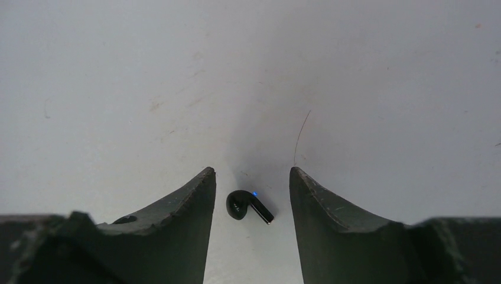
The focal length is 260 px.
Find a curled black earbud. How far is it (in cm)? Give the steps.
Location: (237, 202)
Endpoints: (226, 203), (267, 208)
Size in the image = √((267 − 226)² + (208 − 203)²) = 41 px
Real size ≈ 2.6 cm
Distance = focal length × real size / size in the image = 260 × 2.6 / 41 = 16.5 cm
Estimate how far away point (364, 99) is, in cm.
15.5
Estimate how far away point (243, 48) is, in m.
0.17
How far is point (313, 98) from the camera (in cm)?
16.1
